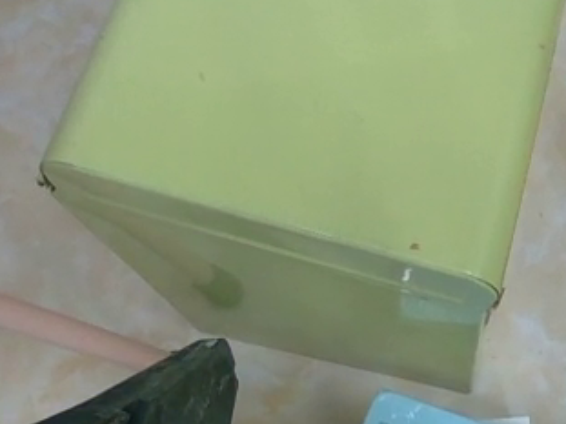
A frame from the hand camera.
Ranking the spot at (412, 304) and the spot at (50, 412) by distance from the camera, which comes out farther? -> The spot at (50, 412)
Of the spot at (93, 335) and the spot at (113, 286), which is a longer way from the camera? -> The spot at (113, 286)
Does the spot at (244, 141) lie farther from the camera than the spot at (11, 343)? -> No
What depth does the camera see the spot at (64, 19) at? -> 21.3 inches
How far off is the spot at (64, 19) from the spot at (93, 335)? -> 10.1 inches
